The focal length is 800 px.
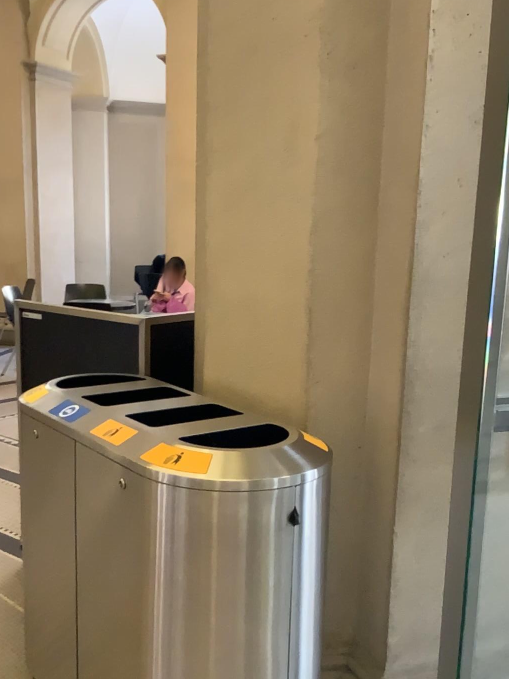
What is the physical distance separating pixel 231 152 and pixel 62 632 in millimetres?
1566

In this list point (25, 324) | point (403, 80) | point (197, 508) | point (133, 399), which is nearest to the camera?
point (197, 508)

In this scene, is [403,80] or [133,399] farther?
[133,399]

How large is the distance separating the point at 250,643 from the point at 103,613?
51 centimetres

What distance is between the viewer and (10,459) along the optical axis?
194 inches

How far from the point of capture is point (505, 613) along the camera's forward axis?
7.96ft

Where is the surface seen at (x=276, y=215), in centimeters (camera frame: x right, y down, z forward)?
(6, -36, 235)

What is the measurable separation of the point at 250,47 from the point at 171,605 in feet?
5.19

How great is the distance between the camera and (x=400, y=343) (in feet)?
7.17

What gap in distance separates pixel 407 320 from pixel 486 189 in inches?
21.7

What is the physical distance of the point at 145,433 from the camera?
6.71 ft

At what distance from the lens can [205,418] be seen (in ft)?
7.47

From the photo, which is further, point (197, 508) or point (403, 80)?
point (403, 80)

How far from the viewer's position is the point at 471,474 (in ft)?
5.77

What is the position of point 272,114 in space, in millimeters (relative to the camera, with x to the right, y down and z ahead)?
(52, -642, 2332)

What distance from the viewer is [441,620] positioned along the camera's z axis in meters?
1.90

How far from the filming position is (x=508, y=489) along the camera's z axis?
2.34 meters

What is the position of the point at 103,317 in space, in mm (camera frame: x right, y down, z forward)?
(-570, -83, 3048)

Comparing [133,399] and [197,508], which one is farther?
[133,399]

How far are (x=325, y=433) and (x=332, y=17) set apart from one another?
113 centimetres

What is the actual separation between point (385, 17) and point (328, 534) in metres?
1.47

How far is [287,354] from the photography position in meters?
2.35

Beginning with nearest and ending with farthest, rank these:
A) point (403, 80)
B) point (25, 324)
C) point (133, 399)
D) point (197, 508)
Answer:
1. point (197, 508)
2. point (403, 80)
3. point (133, 399)
4. point (25, 324)
